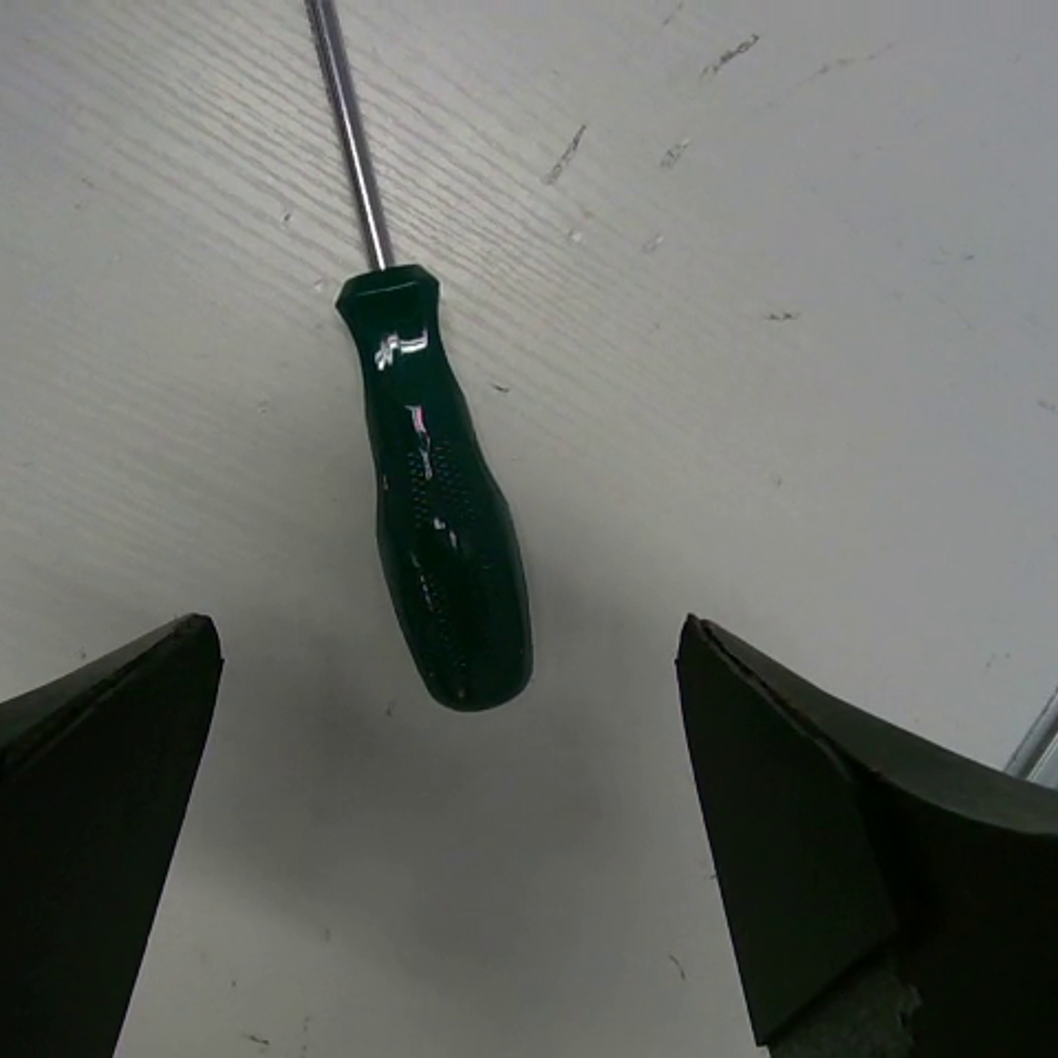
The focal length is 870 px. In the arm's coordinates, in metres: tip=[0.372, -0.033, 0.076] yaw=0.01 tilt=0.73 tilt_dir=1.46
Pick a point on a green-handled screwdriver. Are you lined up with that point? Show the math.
Green-handled screwdriver: pixel (450, 556)
Where the gripper would land, going straight down: (435, 592)
Gap right in the image: about 0.003 m
Gap up in the image: about 0.008 m
Image right, in the arm's axes = (cos(yaw), sin(yaw)) = (cos(0.01), sin(0.01)) = (1.000, 0.010)
Image up, in the arm's axes = (-sin(yaw), cos(yaw)) = (-0.010, 1.000)
Move = gap right * image right + gap up * image up = 0.003 * (1.000, 0.010) + 0.008 * (-0.010, 1.000) = (0.003, 0.008) m
Target = tip + move = (0.372, -0.033) + (0.003, 0.008) = (0.375, -0.025) m
Length of the move = sqrt(0.003^2 + 0.008^2) = 0.009 m
Lined up (within 0.02 m)? 0.009 < 0.02, so yes
